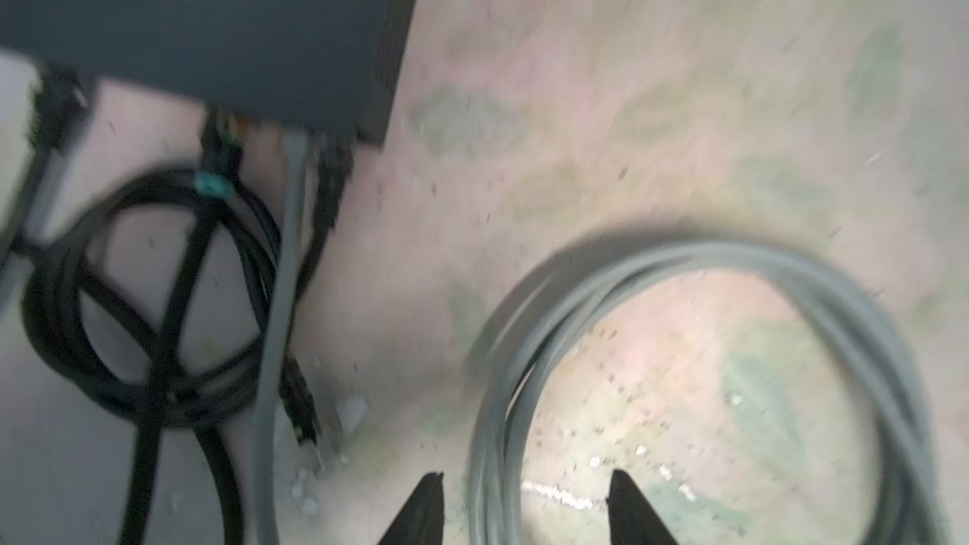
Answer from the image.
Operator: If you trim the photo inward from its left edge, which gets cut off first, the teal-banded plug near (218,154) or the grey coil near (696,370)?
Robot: the teal-banded plug
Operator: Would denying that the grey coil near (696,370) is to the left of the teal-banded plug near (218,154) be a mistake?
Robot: no
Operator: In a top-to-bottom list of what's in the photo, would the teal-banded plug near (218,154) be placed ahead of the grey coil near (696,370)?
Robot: yes
